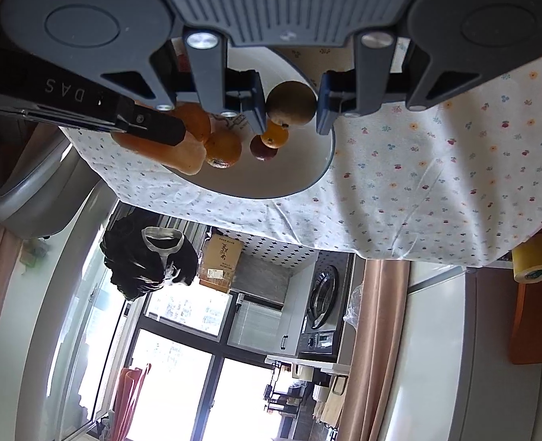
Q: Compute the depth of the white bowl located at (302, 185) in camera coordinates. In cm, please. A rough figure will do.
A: About 28 centimetres.
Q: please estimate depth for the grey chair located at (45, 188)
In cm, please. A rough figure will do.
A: About 91 centimetres.
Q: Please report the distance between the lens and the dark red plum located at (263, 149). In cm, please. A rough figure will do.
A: About 27 centimetres.
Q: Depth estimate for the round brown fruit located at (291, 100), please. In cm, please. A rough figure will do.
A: About 12 centimetres.
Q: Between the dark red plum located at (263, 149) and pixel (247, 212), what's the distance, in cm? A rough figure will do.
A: About 19 centimetres.
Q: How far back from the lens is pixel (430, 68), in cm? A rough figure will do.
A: About 6 centimetres.
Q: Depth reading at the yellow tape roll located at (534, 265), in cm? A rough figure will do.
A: About 29 centimetres.
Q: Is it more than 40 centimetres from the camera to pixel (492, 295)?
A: Yes.
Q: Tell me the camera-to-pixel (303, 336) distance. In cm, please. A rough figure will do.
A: About 198 centimetres.
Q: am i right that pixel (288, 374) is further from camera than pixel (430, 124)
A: Yes.
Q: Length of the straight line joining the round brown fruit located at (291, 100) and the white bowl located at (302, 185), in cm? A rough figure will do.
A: About 17 centimetres.
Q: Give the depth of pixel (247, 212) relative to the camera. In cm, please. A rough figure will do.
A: About 46 centimetres.
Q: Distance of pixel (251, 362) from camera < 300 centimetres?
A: Yes.
